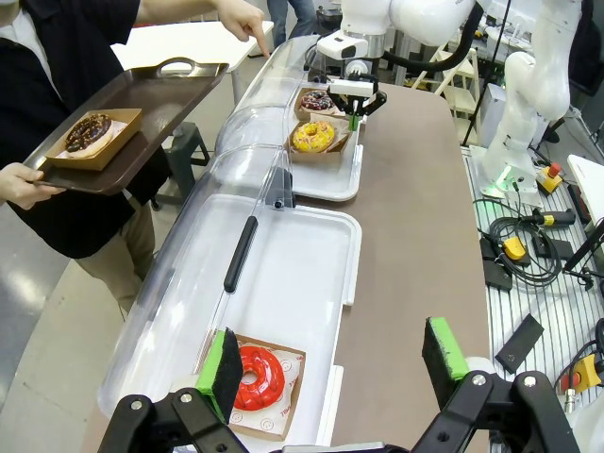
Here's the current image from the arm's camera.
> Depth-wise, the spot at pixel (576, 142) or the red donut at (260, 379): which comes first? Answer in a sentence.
Weighing the spot at pixel (576, 142) against the red donut at (260, 379) for camera distance, the nearer is the red donut at (260, 379).
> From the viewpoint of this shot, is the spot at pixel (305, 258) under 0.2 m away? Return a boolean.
false
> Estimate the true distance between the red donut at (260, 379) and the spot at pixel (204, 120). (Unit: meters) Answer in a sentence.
The vector from the red donut at (260, 379) to the spot at pixel (204, 120) has a length of 2.229 m.
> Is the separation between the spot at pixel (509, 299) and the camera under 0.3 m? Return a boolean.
false
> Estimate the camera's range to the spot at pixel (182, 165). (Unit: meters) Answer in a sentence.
The spot at pixel (182, 165) sits 1.567 m from the camera.
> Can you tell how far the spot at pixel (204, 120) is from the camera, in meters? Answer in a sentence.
The spot at pixel (204, 120) sits 2.313 m from the camera.
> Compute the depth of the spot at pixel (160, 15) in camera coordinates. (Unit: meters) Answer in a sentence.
In camera coordinates, the spot at pixel (160, 15) has a depth of 0.576 m.
